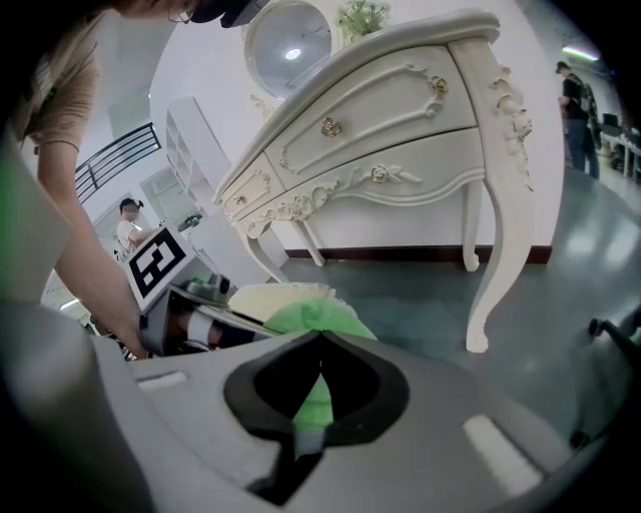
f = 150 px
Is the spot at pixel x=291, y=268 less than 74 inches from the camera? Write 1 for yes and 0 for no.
1
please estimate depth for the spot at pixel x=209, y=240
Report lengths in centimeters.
~104.9 centimeters
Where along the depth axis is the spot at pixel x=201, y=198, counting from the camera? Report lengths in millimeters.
~1480 millimeters
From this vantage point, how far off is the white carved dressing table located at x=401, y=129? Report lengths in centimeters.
~15.5 centimeters
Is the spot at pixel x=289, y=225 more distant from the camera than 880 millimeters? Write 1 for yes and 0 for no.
1
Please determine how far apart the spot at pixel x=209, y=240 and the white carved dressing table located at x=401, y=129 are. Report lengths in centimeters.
~134.1 centimeters
